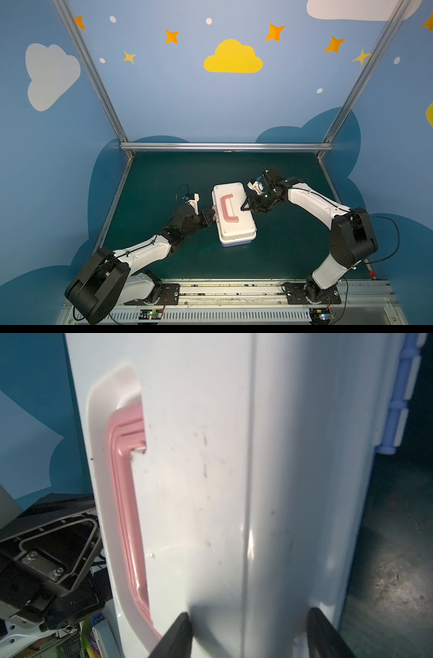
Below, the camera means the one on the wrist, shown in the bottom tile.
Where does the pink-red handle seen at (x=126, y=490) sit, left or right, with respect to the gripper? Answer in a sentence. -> Compared with the jaws, the pink-red handle seen at (x=126, y=490) is off to the left.
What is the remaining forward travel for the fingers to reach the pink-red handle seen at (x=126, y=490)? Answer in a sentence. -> The fingertips would draw level with the pink-red handle seen at (x=126, y=490) after a forward move of 3.5 centimeters.
